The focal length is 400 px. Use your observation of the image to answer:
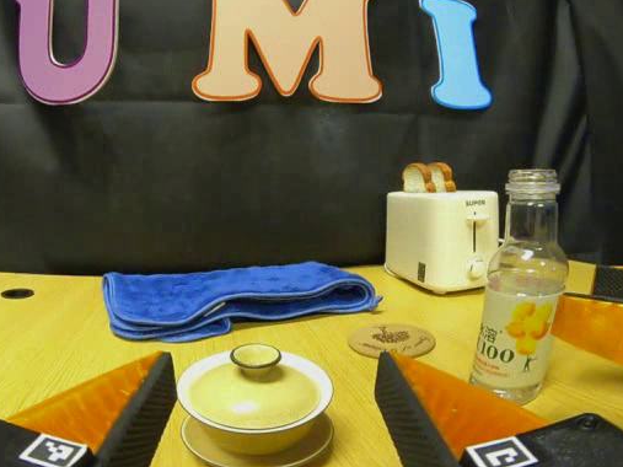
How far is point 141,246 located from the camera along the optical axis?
0.65 metres

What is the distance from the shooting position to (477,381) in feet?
0.84

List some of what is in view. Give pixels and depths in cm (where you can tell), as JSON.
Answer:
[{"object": "uncapped glass water bottle", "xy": [520, 288]}, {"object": "cream teacup", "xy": [254, 411], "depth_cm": 17.5}, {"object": "white toaster", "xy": [441, 235], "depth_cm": 53.7}, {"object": "folded blue towel", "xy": [235, 298], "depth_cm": 43.7}, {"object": "round brown coaster", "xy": [391, 341], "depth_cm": 38.9}]

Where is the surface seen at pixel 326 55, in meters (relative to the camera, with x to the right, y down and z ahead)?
(0.033, -0.366, 0.653)

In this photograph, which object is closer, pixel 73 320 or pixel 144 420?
pixel 144 420

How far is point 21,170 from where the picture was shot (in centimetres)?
55.0

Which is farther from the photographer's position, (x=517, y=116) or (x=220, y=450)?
(x=517, y=116)

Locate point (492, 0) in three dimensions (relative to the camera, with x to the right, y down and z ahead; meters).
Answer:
(0.468, -0.628, 0.736)

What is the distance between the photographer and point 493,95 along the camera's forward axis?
76.9 cm

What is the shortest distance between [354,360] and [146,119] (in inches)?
20.97

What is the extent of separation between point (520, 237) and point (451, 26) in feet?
2.38

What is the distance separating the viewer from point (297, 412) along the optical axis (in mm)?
179

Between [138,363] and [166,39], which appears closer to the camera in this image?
[138,363]

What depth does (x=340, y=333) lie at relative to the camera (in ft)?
1.39

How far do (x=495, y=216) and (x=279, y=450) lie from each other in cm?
48.3

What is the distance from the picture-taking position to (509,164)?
0.80 metres

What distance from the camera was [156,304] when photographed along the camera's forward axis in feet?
1.47

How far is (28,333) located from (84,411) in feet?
1.16
